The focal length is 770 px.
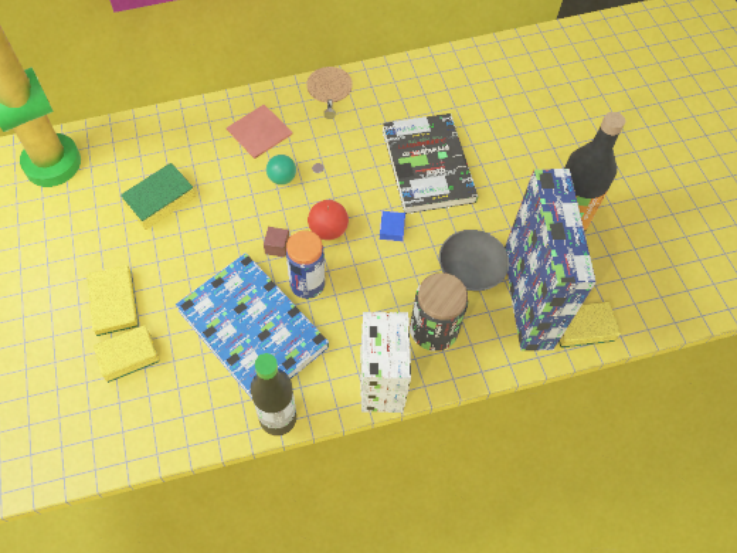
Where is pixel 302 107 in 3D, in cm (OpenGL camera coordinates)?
(-13.1, 33.8, -150.7)

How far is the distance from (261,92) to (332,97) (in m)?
0.145

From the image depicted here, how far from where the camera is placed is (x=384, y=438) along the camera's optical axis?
77.91 inches

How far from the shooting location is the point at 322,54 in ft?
8.435

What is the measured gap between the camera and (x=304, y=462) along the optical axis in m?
1.942

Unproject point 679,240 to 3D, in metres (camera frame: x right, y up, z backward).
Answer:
(0.543, 0.066, -1.393)

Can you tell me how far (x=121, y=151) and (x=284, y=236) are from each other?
39.3cm

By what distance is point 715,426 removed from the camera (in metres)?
2.030

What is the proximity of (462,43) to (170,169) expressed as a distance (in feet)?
2.193

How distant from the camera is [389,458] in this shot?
1.957 metres

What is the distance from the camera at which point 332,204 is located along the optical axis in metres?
1.327

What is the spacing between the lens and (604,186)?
1222mm

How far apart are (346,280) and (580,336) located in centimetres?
39.1

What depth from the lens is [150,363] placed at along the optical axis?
124.4cm

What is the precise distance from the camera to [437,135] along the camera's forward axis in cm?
145.6

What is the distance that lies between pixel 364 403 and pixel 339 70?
714 mm

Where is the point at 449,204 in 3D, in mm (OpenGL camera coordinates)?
(147, 131, -1405)

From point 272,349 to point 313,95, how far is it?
21.86 inches
